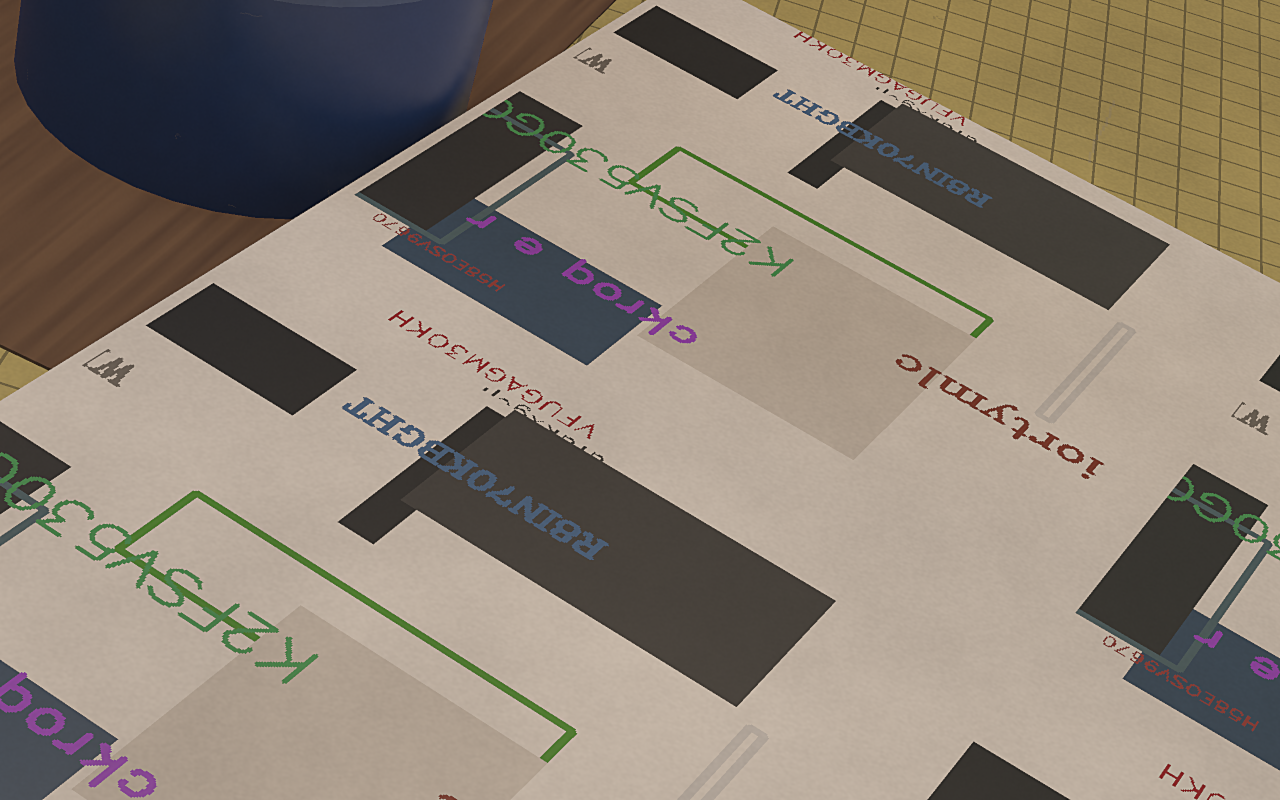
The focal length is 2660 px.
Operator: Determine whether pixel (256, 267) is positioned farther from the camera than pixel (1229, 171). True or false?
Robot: False.
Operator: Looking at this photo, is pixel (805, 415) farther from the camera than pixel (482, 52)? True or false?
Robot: False.
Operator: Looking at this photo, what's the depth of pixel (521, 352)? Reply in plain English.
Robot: The distance between the camera and pixel (521, 352) comes out to 15.2 in.
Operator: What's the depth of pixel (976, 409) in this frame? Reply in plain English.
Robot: The image puts pixel (976, 409) at a depth of 15.9 in.
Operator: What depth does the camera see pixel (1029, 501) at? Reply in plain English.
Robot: Pixel (1029, 501) has a depth from the camera of 15.3 in.
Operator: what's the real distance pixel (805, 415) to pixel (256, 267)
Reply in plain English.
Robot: The distance of pixel (805, 415) from pixel (256, 267) is about 3.3 in.
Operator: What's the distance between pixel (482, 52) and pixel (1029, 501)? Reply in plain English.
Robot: The direct distance between pixel (482, 52) and pixel (1029, 501) works out to 5.8 in.
